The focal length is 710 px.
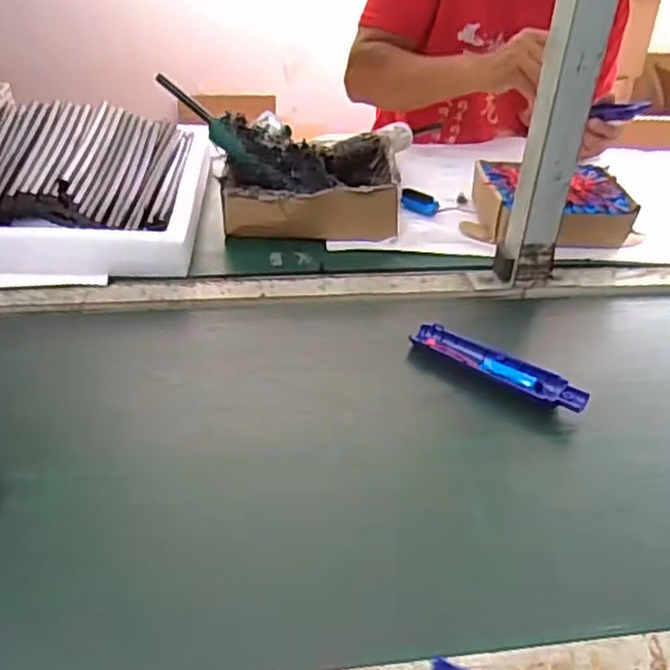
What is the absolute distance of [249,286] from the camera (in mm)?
754

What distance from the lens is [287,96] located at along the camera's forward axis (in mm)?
2352

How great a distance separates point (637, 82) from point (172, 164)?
1960 millimetres

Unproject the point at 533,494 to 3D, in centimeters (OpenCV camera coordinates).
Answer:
(15.9, 12.8, 57.3)

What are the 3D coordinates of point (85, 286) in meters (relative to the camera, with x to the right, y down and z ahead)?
(-0.257, -0.050, 0.737)

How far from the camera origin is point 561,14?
0.65 metres

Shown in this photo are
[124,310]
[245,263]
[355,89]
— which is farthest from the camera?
[355,89]

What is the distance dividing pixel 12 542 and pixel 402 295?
1.462ft

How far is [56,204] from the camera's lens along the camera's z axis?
2.571 feet

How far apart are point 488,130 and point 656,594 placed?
3.008 feet

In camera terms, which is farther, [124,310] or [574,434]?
[124,310]

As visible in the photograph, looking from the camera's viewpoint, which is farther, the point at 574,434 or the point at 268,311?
the point at 268,311

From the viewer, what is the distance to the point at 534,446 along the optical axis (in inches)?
24.12

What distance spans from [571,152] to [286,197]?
307mm

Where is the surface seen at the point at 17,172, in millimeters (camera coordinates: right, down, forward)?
(-365, -188, 823)

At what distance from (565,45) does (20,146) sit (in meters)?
0.64

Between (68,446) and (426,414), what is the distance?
29.6 cm

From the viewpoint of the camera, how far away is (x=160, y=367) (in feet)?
2.10

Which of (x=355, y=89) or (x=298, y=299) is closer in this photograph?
(x=298, y=299)

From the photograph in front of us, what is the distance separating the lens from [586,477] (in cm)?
58.4

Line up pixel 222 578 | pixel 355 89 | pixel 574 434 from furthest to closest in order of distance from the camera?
pixel 355 89, pixel 574 434, pixel 222 578

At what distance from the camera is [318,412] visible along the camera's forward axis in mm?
596

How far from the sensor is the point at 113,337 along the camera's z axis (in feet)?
2.22
